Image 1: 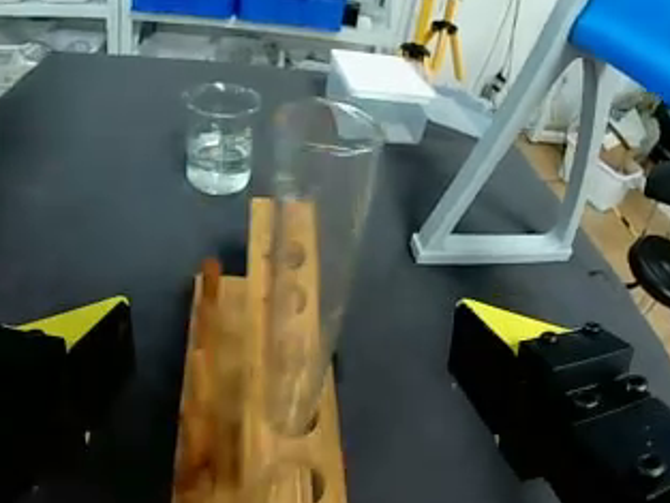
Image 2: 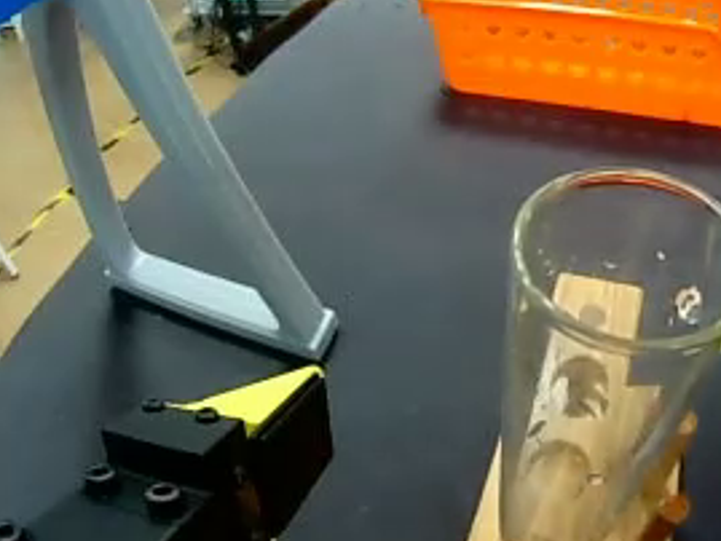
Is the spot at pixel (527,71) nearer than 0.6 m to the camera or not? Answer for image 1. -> Yep
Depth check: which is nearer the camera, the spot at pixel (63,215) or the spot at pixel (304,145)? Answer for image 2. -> spot at pixel (304,145)
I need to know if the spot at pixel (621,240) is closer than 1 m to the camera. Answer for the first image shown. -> Nope
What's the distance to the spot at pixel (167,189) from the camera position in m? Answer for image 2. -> 0.421
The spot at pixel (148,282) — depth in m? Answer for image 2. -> 0.337
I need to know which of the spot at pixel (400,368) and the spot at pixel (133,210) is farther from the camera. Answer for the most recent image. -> spot at pixel (133,210)
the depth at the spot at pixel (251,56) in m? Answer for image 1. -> 1.933
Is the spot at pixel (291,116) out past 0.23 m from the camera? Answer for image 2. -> Yep
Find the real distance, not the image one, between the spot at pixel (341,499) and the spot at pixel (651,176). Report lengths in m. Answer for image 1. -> 1.420
